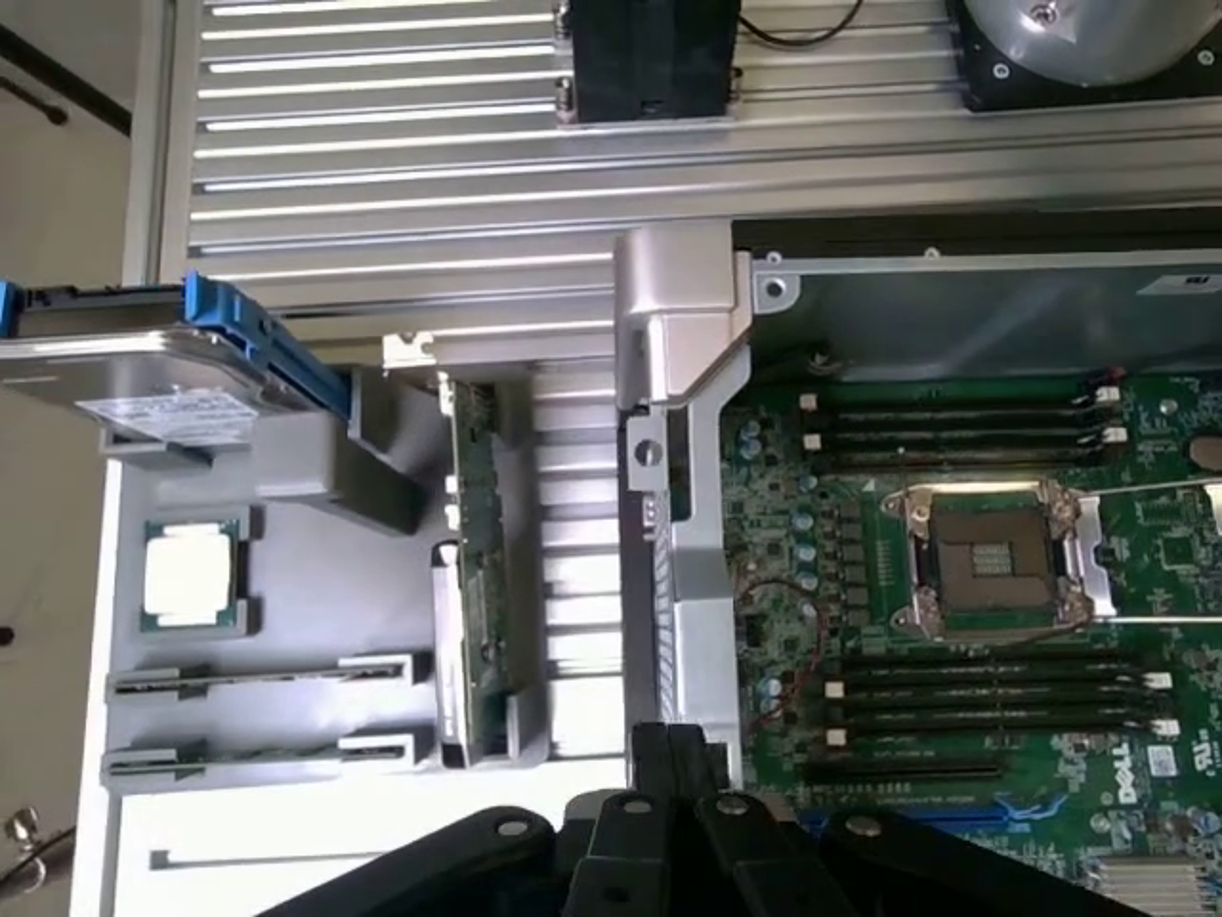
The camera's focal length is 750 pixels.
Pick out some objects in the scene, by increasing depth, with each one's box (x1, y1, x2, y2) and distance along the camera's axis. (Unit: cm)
hard drive: [0, 275, 351, 447]; 26.8 cm
green motherboard: [722, 374, 1222, 913]; 35.9 cm
CPU processor chip: [884, 481, 1090, 644]; 36.4 cm
open computer chassis: [617, 208, 1222, 913]; 36.6 cm
CPU processor chip: [139, 510, 254, 640]; 37.0 cm
gray component tray: [107, 388, 451, 789]; 38.1 cm

